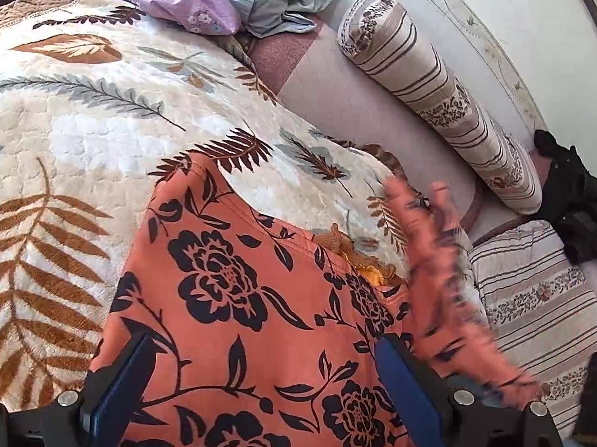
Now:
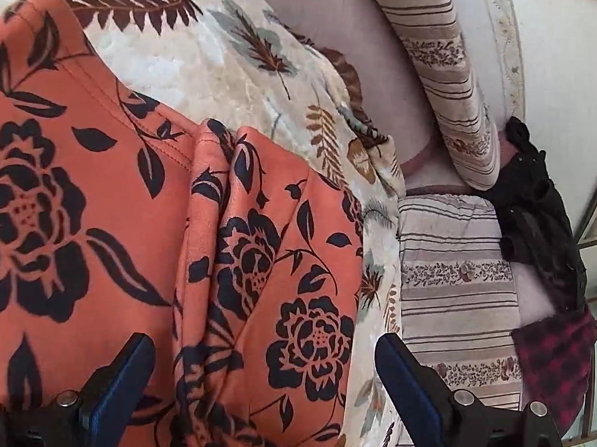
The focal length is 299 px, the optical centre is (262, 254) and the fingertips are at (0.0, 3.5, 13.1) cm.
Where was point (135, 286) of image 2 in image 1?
[291, 318]
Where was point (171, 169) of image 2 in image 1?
[295, 255]
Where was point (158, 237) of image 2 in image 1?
[298, 291]
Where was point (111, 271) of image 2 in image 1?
[277, 308]
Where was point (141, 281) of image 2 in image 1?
[293, 315]
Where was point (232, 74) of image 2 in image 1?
[307, 190]
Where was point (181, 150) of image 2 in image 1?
[298, 244]
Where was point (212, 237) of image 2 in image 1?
[331, 290]
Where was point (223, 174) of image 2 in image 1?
[326, 253]
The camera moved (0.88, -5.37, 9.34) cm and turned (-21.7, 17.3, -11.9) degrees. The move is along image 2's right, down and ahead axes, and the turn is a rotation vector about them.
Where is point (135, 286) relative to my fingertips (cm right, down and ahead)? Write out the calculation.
Same point in image 1: (291, 318)
Lens distortion: small
Without the rotation = (291, 318) rotated by (21.7, -17.3, 11.9) degrees = (197, 198)
Shift in y = 198 - 286 = -88 px
Pixels from centre = 198 - 254 = -56 px
Depth = (focal length × move down - pixels from centre × move ahead) / shift = (299 × (-5.37) - (-56) × 9.34) / (-88) = (-1605.63 - (-523.04)) / (-88) = -1082.59 / (-88) = 12.3 cm
Right of the camera ≈ -5.7 cm
Down from the camera ≈ 1.4 cm
From the fingertips = (right, down, depth) - fingertips = (-5.7, 1.4, 12.3) - (0.0, 3.5, 13.1) = (-5.7, -2.1, -0.8) cm
Would closing now pinch that exact spot? no
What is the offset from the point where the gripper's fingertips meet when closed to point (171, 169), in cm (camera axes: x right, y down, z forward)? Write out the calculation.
Same point in image 1: (295, 255)
Lens distortion: too large to triangulate
Estimated depth ≈ 15.1 cm
Right of the camera ≈ -4.9 cm
Down from the camera ≈ -4.6 cm
From the fingertips = (right, down, depth) - fingertips = (-4.9, -4.6, 15.1) - (0.0, 3.5, 13.1) = (-4.9, -8.1, 2.0) cm
Would closing now pinch that exact spot? no
